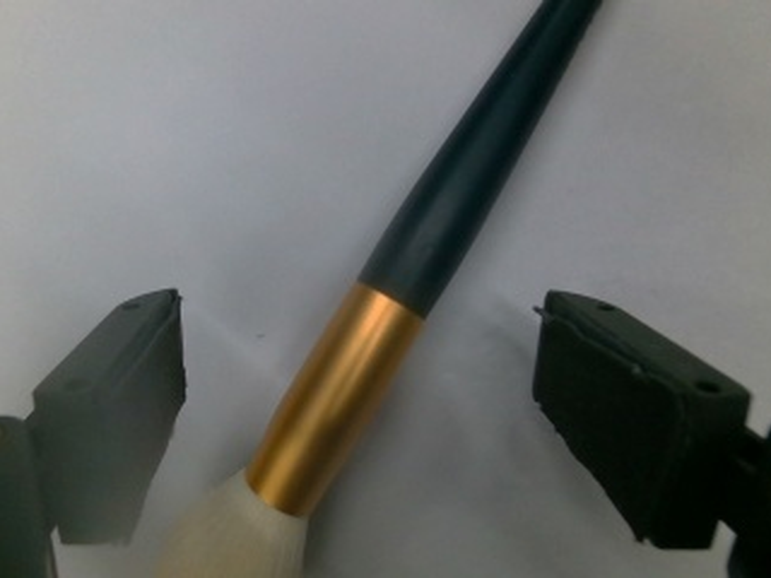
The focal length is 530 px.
Q: Need the gold ferrule at (333, 400)'s length. Answer in mm. Just the number.
A: 48
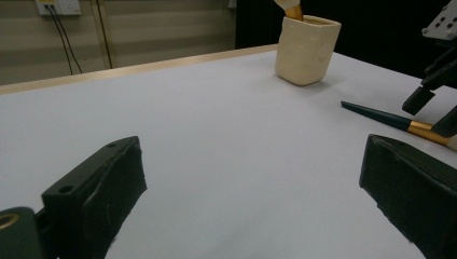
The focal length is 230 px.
Q: Need the cup at (308, 37)'s length. Answer in mm. Just the number.
A: 137
